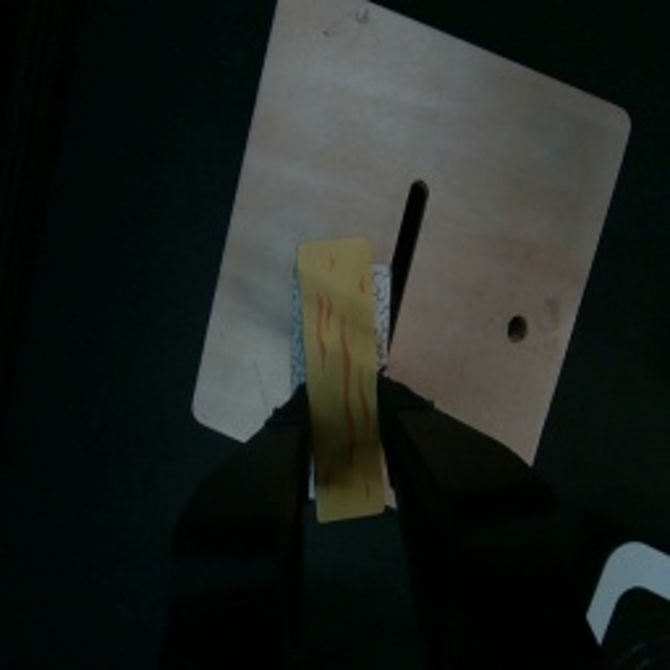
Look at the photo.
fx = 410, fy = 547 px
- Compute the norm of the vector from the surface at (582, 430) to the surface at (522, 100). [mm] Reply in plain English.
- That's roughly 170mm.
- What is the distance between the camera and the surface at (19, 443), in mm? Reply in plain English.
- 295mm from the camera.
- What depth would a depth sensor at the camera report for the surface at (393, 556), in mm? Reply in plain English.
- Roughly 283mm from the viewpoint.
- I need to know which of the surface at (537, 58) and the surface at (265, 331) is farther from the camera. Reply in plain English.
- The farther one is the surface at (537, 58).
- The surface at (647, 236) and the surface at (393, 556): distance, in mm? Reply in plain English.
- Approximately 225mm.
